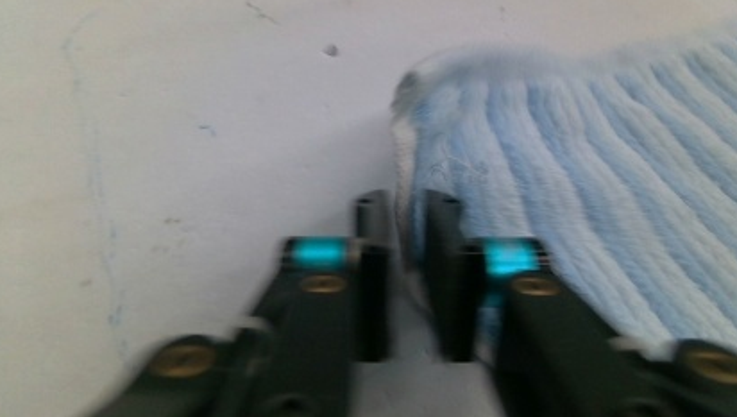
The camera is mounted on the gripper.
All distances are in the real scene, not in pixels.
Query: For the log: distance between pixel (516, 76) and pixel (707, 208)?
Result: approximately 8.1 cm
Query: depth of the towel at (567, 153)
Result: approximately 12.9 cm
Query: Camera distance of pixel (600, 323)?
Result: approximately 6.2 cm
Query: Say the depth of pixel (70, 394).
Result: approximately 9.2 cm
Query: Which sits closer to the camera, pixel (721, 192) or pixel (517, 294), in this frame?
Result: pixel (517, 294)
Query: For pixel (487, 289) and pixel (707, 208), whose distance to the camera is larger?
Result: pixel (707, 208)
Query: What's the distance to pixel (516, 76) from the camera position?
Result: approximately 15.1 cm
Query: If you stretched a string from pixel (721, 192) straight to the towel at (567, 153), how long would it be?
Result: approximately 6.1 cm
